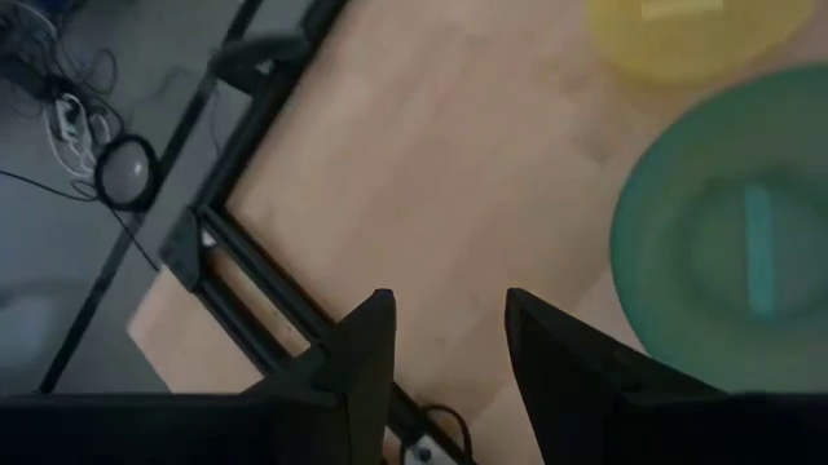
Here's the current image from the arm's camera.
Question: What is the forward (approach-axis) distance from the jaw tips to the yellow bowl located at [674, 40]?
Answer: 201 millimetres

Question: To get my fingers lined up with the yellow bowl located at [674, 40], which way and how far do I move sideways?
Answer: right by 157 millimetres

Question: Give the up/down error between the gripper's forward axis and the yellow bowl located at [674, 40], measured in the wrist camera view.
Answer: up by 83 millimetres

